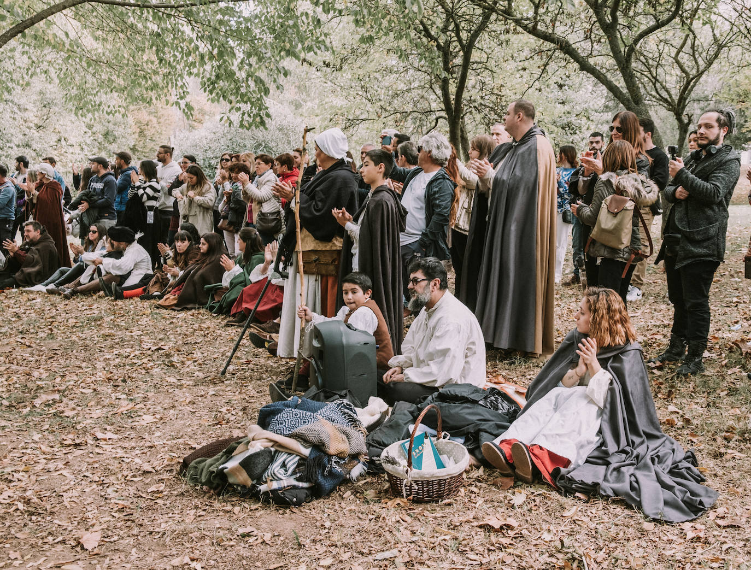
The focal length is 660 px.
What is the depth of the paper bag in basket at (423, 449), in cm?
363.3
